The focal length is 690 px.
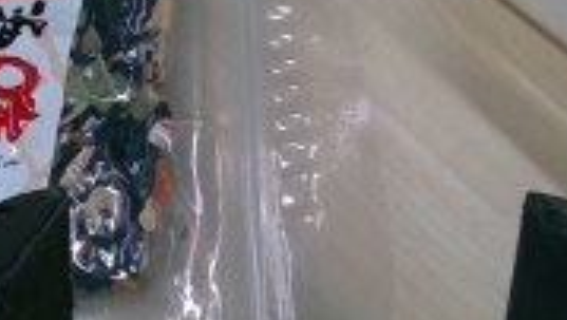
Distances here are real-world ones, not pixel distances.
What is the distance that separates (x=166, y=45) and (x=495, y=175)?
10.0 cm

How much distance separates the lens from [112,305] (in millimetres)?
168

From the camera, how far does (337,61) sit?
194mm

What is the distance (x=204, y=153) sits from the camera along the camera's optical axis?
7.33 inches

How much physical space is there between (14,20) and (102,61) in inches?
1.31

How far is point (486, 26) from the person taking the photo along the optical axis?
192 mm

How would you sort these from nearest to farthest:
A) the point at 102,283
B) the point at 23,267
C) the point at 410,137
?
the point at 23,267
the point at 102,283
the point at 410,137

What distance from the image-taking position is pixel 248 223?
0.17 m

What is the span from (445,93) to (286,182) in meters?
0.05

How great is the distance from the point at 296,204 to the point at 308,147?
0.055 ft

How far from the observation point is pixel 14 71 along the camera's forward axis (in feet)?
0.61

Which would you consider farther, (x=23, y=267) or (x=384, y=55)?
(x=384, y=55)

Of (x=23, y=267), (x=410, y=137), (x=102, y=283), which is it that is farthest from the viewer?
(x=410, y=137)

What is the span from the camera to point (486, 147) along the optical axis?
0.17 metres

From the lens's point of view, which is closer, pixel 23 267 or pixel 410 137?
pixel 23 267

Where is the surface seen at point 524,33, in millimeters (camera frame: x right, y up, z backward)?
(63, 34, -190)

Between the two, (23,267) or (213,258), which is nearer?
(23,267)

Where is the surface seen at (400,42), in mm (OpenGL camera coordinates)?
(32, 32, -194)

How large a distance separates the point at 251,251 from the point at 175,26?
79 mm

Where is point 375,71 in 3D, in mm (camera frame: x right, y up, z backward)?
(24, 24, -191)

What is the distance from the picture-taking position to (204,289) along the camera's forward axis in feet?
0.55

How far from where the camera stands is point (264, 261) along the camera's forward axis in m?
0.17

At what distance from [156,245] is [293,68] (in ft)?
0.21
